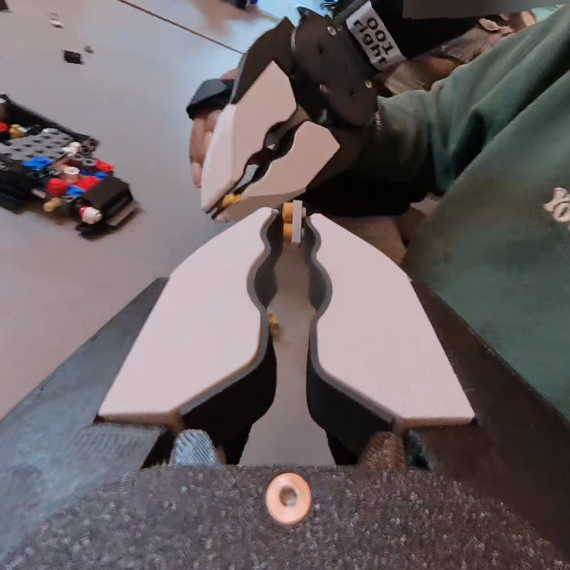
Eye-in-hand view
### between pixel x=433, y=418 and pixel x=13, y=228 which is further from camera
Pixel x=13, y=228

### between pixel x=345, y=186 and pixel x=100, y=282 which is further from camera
Pixel x=345, y=186

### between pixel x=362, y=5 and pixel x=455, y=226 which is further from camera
Pixel x=455, y=226

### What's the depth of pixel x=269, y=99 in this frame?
Roughly 192 mm

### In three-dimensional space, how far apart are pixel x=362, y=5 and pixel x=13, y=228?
Roughly 243 mm

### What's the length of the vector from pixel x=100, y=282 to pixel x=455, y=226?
Roughly 273 mm

